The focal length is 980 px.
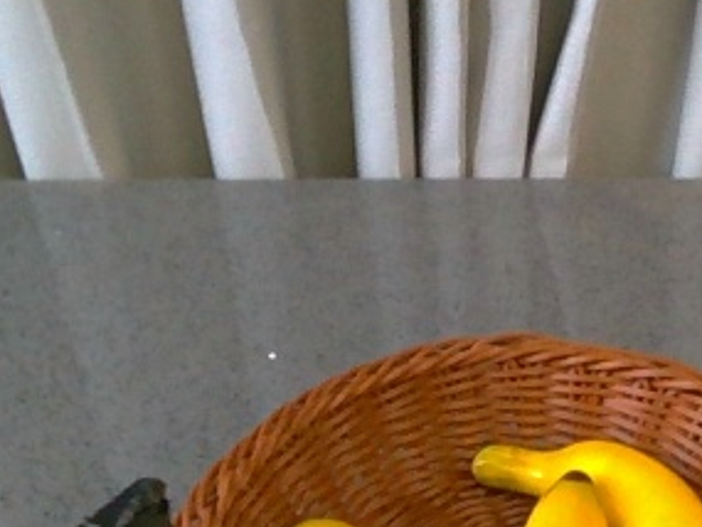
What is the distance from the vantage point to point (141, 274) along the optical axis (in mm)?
583

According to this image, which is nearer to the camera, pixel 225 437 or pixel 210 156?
pixel 225 437

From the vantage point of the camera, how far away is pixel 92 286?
57.4cm

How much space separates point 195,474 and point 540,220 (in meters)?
0.271

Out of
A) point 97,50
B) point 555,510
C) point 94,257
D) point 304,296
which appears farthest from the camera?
point 97,50

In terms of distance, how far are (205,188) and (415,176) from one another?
138mm

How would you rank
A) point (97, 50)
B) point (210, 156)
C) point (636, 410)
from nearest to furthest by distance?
point (636, 410) < point (97, 50) < point (210, 156)

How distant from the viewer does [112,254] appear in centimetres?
60.5

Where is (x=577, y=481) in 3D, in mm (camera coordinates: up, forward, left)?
(-75, 330, -78)

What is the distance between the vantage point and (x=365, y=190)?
0.647m

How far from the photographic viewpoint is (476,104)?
2.051 feet

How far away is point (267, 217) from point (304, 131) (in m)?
0.079

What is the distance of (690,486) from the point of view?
0.351 m

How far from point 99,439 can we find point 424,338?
16.2 centimetres

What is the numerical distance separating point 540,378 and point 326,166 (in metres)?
0.342

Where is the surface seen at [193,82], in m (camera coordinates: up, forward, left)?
(0.122, 0.689, 0.105)

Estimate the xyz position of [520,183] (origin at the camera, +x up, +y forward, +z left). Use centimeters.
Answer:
(5.3, 64.0, -11.2)

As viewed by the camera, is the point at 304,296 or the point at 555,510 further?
the point at 304,296

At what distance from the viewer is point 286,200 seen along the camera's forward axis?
0.646 meters

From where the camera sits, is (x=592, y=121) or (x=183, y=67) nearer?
(x=592, y=121)

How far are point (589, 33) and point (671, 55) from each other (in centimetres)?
7.1

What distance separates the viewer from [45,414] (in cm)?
48.1

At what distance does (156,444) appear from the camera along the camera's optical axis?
0.455 meters
